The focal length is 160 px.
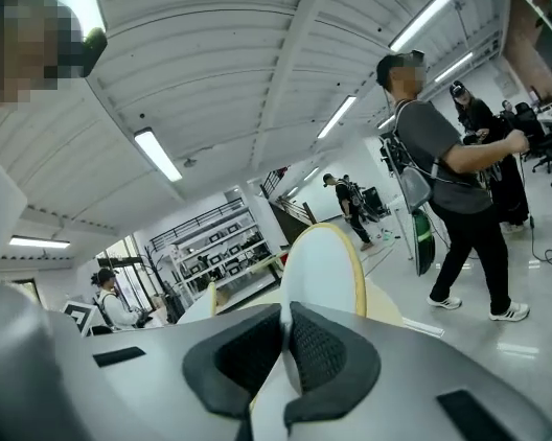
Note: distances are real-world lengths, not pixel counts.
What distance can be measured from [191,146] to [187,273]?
2587mm

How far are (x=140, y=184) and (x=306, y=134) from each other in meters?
3.944

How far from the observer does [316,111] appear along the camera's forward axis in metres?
2.983

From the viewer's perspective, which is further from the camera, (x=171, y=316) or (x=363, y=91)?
(x=363, y=91)

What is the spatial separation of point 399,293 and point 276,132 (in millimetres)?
3547

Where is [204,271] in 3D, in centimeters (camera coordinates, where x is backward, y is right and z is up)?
(-311.2, -151.8, -105.9)

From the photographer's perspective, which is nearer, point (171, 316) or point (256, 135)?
point (171, 316)

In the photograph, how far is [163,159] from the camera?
1785mm

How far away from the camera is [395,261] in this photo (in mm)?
1845

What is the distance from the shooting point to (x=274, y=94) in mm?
1935

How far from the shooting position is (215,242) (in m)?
3.292

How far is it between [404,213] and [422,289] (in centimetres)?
90.1

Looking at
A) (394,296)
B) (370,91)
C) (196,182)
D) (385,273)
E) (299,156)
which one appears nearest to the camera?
(394,296)

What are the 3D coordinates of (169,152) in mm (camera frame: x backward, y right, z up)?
(-2205, -1716, 1106)

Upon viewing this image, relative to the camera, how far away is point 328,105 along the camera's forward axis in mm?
2887

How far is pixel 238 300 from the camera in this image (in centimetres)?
315.6

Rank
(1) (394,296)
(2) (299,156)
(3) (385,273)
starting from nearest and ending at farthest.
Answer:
(1) (394,296) → (3) (385,273) → (2) (299,156)

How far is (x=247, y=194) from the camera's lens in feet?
13.376

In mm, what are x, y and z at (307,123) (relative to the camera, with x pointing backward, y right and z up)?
(-3363, 726, 2288)

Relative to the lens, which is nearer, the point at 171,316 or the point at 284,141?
the point at 171,316

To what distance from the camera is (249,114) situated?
2345 millimetres

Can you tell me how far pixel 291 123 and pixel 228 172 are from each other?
6.499ft

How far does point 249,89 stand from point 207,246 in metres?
2.957
